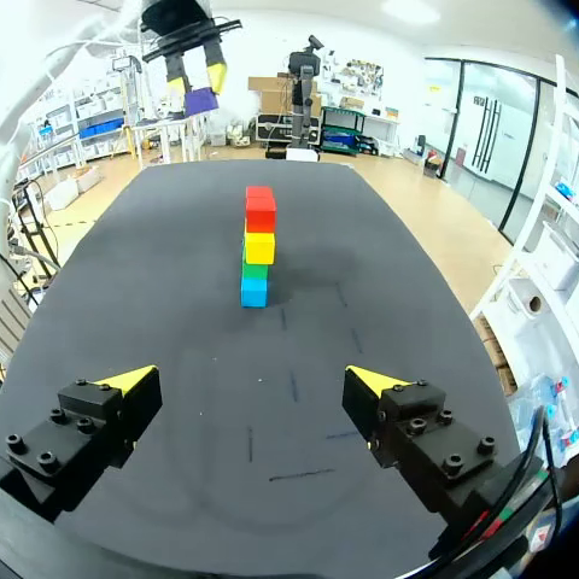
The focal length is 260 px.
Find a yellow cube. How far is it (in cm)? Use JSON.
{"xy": [259, 244], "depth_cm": 26.6}
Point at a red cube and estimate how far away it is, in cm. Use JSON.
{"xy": [259, 208], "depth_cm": 25.9}
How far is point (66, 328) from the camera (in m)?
0.27
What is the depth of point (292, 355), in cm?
26.6
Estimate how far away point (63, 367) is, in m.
0.23
